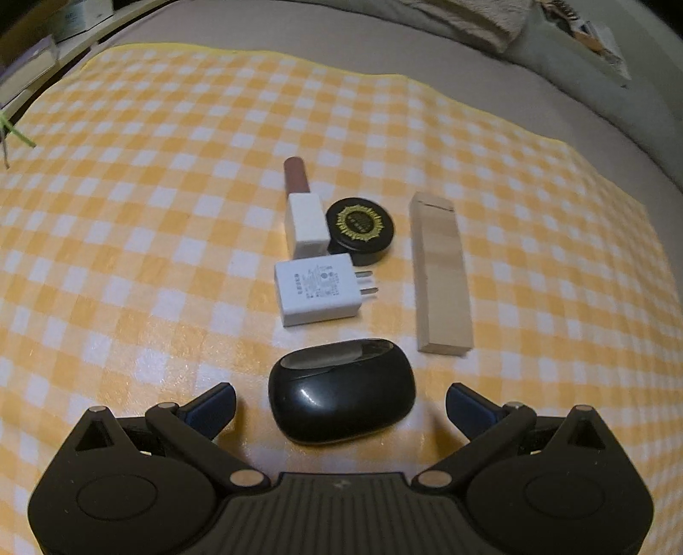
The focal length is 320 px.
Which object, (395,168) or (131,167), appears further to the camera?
(395,168)

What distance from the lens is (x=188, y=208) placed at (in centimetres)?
20.4

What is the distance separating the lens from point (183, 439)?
74 mm

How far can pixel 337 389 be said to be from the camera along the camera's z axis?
15.7cm

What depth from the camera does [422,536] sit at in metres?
0.044

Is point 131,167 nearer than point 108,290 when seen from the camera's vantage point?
No

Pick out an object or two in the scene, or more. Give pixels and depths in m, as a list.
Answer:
- black case (342, 393): 0.157 m

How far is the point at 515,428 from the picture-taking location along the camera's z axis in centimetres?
7.8

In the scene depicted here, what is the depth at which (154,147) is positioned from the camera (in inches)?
8.54

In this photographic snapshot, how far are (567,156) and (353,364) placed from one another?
43.1 cm

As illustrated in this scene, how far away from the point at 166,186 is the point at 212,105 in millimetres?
118

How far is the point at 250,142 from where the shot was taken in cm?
24.2

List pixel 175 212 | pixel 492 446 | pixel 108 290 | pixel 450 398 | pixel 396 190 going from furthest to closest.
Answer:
pixel 396 190
pixel 175 212
pixel 108 290
pixel 450 398
pixel 492 446

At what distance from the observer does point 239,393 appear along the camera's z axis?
0.558 ft

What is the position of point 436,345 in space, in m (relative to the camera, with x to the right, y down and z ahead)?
(0.058, 0.021, 0.187)

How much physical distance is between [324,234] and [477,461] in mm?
155

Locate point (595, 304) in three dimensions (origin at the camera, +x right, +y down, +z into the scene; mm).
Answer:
(254, -7, 244)

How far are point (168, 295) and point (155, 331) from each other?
2.4 centimetres
